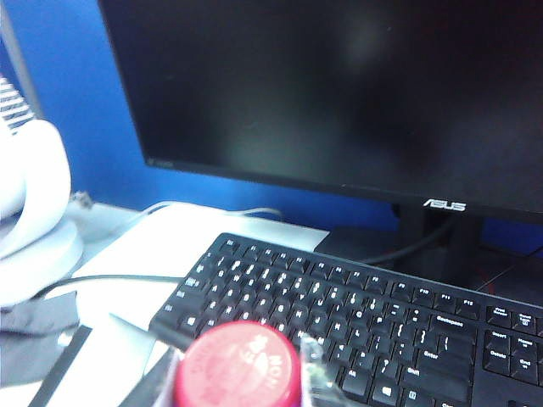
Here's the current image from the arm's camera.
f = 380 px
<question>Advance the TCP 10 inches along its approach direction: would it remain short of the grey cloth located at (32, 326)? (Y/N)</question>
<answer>N</answer>
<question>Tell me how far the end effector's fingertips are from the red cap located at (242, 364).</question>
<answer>0.3 inches</answer>
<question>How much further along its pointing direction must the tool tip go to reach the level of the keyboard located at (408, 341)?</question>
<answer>6.1 inches</answer>
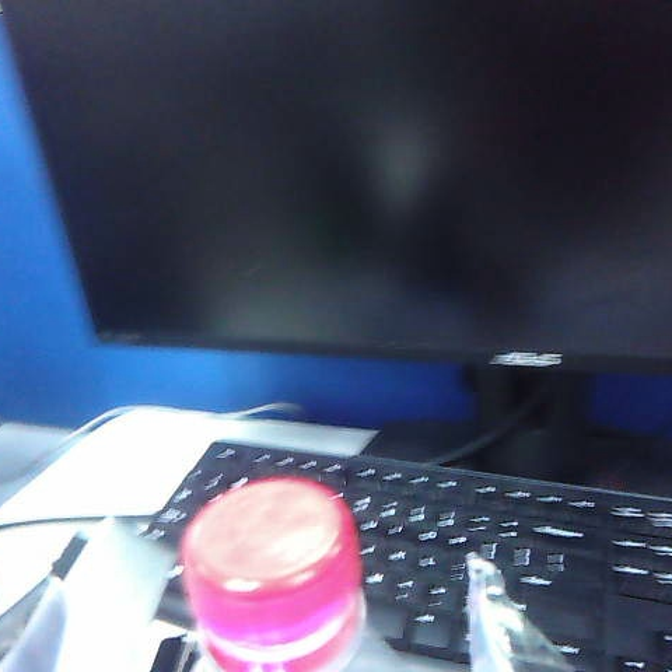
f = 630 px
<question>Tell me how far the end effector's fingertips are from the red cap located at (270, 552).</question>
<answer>1.1 inches</answer>
